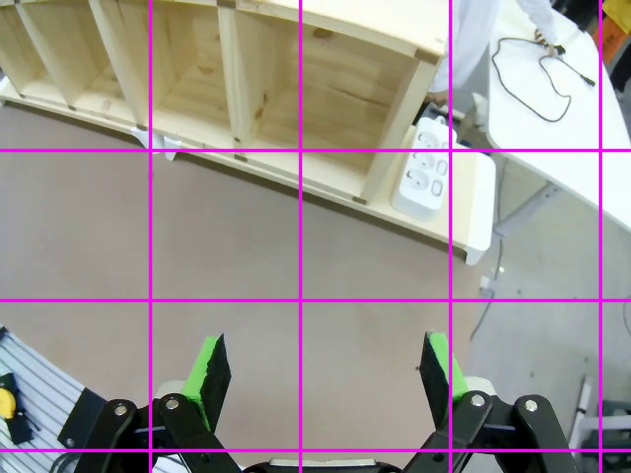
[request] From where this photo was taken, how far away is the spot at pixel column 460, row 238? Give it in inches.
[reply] about 20.7 in
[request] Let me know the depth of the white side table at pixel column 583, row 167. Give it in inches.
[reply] about 28.9 in
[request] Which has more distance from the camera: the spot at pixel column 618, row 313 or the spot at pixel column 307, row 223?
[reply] the spot at pixel column 618, row 313
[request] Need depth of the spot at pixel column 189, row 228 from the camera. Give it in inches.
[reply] about 21.1 in
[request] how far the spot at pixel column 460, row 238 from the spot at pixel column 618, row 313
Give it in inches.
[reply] about 80.9 in
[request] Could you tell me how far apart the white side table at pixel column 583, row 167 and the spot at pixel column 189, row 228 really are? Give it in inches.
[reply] about 36.8 in
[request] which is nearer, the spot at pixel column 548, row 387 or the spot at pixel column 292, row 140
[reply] the spot at pixel column 292, row 140
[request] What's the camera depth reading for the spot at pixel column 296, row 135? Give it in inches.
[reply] about 21.3 in
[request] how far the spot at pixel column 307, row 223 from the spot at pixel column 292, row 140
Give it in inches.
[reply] about 5.2 in
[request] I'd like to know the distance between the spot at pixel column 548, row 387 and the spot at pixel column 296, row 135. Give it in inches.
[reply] about 67.4 in
